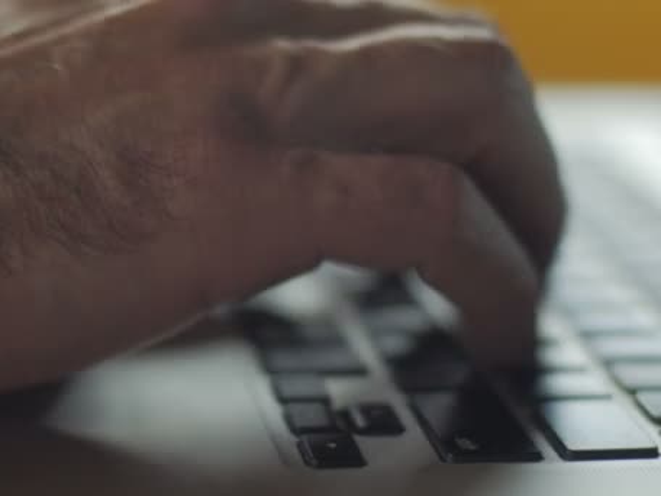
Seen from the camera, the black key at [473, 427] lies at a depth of 29.2 cm.
